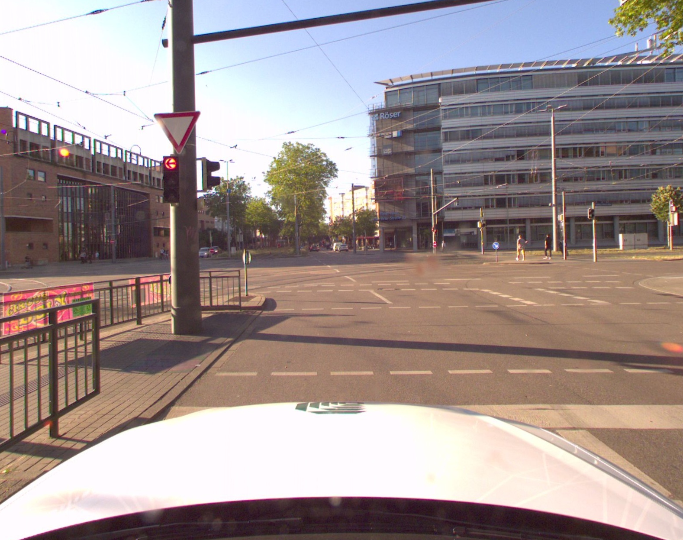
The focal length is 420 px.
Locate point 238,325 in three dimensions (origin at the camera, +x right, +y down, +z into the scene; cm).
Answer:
(-204, 106, 823)

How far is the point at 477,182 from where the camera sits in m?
59.3

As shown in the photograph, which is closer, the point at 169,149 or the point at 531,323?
the point at 169,149

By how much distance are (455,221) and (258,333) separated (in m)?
58.4

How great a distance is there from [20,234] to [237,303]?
57.9 meters

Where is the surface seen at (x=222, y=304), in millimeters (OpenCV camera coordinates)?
(-2956, 834, 10360)

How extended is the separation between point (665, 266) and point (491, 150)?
41.0 meters

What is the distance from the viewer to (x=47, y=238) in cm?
5711

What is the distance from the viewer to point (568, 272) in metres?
19.6

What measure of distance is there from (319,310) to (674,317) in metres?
7.17

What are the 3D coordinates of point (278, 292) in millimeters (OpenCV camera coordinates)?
(-2087, 723, 13787)

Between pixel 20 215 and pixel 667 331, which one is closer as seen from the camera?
pixel 667 331

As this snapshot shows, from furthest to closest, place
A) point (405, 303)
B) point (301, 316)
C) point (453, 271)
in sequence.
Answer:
point (453, 271)
point (405, 303)
point (301, 316)

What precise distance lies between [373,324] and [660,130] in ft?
225

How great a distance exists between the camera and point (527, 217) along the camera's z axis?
59090 millimetres

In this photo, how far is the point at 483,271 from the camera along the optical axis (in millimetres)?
20660

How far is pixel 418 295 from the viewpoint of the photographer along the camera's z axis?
12.4m

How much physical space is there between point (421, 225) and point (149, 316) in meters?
61.8

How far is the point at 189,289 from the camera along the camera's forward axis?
748cm

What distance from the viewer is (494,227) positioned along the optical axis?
60.7 meters

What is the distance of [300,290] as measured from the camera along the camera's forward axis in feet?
46.9

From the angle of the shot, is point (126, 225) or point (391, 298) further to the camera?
point (126, 225)

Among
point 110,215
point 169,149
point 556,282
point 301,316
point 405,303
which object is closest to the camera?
point 169,149
